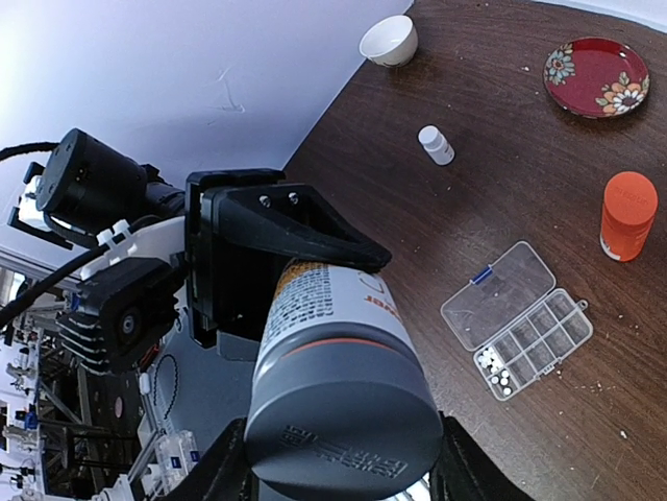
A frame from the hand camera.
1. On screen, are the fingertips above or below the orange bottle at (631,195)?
below
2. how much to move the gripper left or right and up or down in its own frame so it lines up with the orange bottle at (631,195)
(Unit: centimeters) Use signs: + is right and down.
[24.8, -3.6]
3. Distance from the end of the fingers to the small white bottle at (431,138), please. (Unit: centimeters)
42.6
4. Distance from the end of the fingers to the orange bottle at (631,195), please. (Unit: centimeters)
30.1
